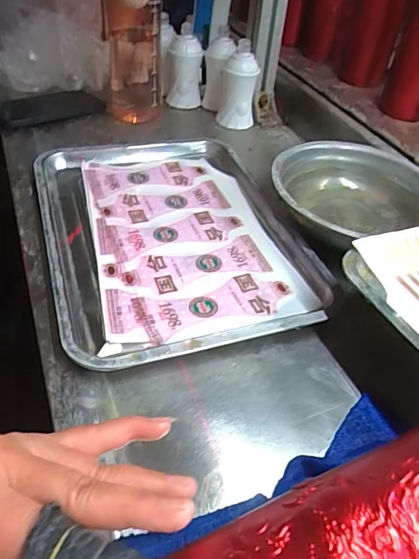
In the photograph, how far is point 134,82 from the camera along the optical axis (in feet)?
2.515

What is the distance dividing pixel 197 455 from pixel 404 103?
684 mm

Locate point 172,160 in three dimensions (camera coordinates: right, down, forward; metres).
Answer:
(-0.050, -0.163, 0.603)

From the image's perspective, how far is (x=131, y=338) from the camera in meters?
0.370

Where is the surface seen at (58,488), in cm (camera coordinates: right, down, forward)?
(-6.4, 8.9, 18.9)

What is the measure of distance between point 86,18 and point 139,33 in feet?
0.569

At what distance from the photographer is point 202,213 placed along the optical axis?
52.0cm

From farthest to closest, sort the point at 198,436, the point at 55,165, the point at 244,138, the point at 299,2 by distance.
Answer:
the point at 299,2, the point at 244,138, the point at 55,165, the point at 198,436

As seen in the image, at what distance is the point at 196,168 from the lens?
23.41 inches

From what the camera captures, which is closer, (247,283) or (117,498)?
(117,498)

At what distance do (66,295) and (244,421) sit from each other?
0.188 meters

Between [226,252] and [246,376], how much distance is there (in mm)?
150

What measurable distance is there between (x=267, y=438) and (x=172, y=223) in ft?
0.871

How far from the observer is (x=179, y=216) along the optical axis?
0.514m

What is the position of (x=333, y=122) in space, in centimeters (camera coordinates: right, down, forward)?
(20.2, -25.6, 72.2)

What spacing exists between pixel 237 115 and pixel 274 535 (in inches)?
24.64

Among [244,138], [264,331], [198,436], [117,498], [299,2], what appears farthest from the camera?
[299,2]

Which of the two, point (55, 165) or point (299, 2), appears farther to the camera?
point (299, 2)

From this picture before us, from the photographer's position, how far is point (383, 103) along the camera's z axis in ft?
2.509

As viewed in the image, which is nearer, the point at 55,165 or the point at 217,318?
the point at 217,318

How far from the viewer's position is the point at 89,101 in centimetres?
69.7

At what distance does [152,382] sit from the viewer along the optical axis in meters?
0.353

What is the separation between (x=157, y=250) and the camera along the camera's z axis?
0.464 metres
